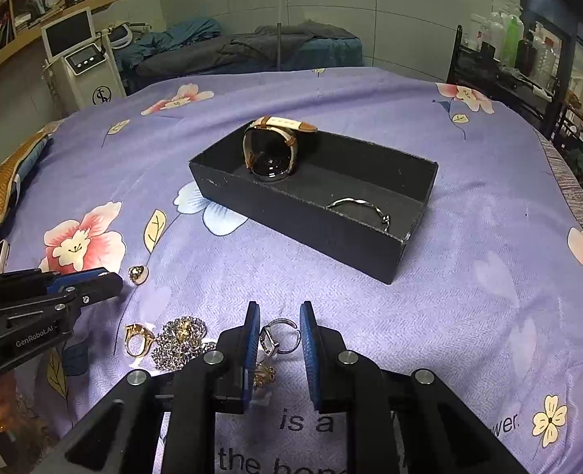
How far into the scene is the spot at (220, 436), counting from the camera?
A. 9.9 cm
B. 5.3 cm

A

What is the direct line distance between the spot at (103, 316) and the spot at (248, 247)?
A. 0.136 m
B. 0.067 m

A

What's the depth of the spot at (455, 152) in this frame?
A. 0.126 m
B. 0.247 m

B

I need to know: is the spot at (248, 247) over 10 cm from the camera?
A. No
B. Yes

B

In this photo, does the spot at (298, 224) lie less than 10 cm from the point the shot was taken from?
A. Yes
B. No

B

